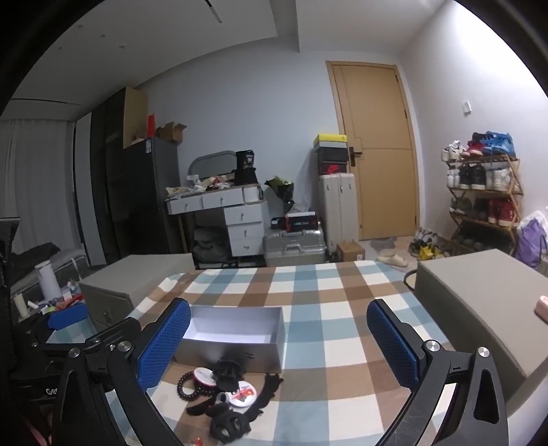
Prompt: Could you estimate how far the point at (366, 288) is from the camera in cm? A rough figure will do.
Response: Judging by eye, the point at (366, 288) is 47 centimetres from the camera.

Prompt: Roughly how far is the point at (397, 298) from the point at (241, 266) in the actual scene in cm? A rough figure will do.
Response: The distance of the point at (397, 298) from the point at (241, 266) is about 167 centimetres.

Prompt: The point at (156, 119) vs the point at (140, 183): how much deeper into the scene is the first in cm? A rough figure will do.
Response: From the camera, the point at (156, 119) is more distant than the point at (140, 183) by 28 centimetres.

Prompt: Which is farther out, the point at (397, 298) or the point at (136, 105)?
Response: Ranking the point at (397, 298) and the point at (136, 105) by depth, the farther comes out as the point at (136, 105).

